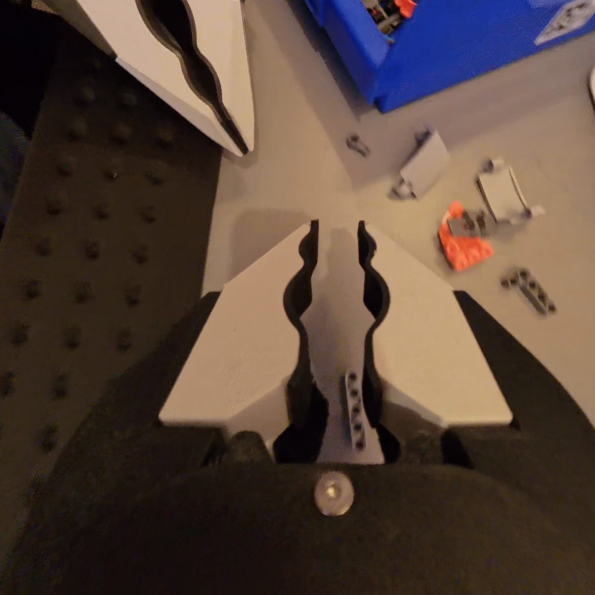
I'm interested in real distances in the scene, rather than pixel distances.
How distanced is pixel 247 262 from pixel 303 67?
0.141m

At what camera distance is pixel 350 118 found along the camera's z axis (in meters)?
0.210

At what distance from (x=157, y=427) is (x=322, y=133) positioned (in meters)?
0.197

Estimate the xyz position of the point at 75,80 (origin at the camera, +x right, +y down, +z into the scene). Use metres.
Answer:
(-0.125, -0.127, 0.198)

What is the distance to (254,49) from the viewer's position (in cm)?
22.0

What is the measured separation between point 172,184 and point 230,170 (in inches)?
1.48

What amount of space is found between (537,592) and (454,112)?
24.4 cm

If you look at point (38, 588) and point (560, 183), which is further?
point (560, 183)

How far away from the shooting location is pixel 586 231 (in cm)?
19.2

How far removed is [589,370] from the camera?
183 millimetres

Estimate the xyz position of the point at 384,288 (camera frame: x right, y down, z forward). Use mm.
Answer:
(25, -4, 94)

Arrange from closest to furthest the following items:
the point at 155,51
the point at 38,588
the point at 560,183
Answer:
the point at 38,588 → the point at 155,51 → the point at 560,183

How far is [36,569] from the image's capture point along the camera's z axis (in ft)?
0.179

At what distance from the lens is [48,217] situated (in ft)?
0.618

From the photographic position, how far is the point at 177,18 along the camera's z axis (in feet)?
0.661

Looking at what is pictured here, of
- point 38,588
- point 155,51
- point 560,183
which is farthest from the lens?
point 560,183

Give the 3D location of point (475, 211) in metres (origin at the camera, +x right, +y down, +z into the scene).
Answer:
(0.107, -0.052, 0.186)

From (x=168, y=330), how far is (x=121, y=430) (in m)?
0.117

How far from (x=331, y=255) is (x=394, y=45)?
11.1cm

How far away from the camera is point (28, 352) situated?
0.592ft

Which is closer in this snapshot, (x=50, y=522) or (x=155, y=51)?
(x=50, y=522)

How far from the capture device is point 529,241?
194 millimetres
